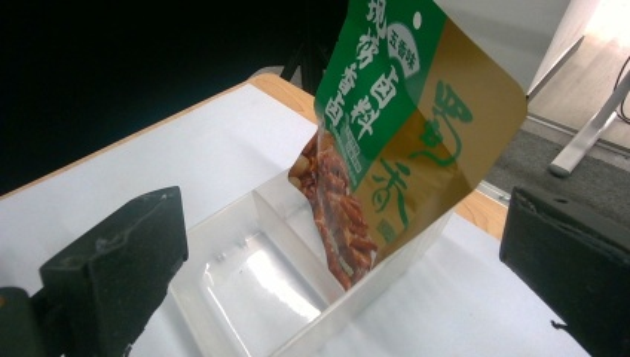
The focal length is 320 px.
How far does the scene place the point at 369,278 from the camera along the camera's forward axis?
0.20m

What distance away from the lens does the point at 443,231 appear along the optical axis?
0.32 m

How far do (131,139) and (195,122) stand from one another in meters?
0.09

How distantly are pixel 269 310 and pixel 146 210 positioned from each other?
235mm

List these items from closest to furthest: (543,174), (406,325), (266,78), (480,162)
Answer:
(480,162) < (406,325) < (266,78) < (543,174)

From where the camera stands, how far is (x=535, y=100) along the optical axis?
5.034 ft

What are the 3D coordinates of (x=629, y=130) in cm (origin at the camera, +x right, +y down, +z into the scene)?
(132.3, -20.1, 135.1)

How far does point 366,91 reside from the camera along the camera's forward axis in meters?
0.22

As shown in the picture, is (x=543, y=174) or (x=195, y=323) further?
(x=543, y=174)

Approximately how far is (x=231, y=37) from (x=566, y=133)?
1.44m

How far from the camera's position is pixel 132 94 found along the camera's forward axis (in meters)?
1.02

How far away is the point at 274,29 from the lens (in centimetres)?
132.0

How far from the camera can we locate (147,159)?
0.43 m

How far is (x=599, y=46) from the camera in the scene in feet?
6.01

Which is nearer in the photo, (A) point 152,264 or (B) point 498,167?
(A) point 152,264

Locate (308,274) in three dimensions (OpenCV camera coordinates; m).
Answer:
(-0.006, 0.087, 0.293)

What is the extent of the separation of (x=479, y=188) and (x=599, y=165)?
48.8 cm

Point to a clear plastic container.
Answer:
(245, 298)
